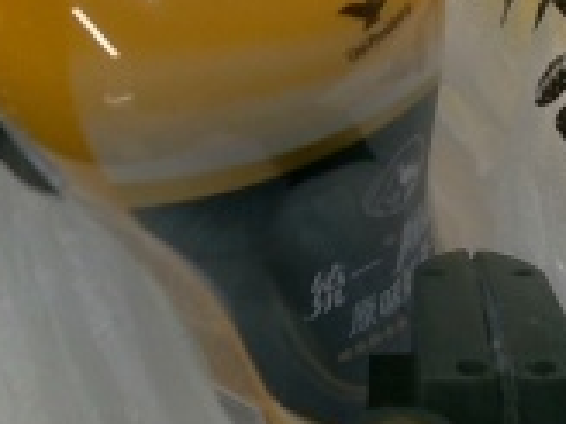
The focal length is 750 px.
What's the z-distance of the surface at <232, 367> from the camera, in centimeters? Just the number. 13.4
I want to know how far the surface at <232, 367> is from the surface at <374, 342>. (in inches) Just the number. 1.4
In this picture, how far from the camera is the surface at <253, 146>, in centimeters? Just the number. 8.6
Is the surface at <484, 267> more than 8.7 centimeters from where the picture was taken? Yes.
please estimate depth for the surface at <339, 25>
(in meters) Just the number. 0.081
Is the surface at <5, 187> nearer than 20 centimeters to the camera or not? No.
